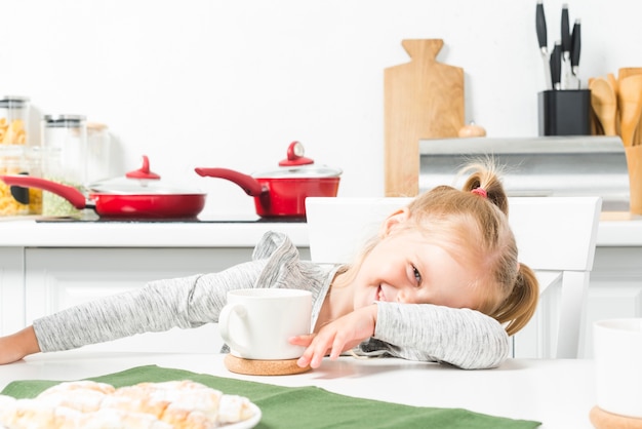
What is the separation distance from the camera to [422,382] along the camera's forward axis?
778mm

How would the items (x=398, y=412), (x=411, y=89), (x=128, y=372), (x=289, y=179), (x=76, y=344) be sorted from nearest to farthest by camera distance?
(x=398, y=412), (x=128, y=372), (x=76, y=344), (x=289, y=179), (x=411, y=89)

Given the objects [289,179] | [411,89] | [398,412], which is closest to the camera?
[398,412]

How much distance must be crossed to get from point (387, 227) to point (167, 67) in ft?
4.34

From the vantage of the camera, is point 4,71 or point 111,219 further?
point 4,71

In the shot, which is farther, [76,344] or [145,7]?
[145,7]

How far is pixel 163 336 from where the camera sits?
177 centimetres

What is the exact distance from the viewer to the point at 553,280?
3.81ft

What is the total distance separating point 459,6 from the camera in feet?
7.28

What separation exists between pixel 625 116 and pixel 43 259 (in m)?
1.35

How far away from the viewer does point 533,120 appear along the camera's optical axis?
2223mm

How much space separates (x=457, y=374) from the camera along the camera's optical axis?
0.83 metres

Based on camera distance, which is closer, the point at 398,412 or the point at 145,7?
the point at 398,412

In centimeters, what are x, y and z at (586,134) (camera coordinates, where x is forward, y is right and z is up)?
(208, 62, 19)

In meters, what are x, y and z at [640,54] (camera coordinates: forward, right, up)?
(2.21, 0.79, 0.40)

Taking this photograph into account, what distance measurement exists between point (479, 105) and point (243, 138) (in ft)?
1.97

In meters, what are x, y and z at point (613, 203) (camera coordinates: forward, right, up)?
(1.84, 0.61, 0.02)

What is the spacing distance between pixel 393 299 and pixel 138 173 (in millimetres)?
1032

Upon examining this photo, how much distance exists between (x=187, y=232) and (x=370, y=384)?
102 cm

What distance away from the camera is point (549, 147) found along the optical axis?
1894mm

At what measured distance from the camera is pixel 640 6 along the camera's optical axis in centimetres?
220

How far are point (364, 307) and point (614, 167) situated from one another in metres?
1.13

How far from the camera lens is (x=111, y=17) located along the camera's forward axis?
2271 millimetres
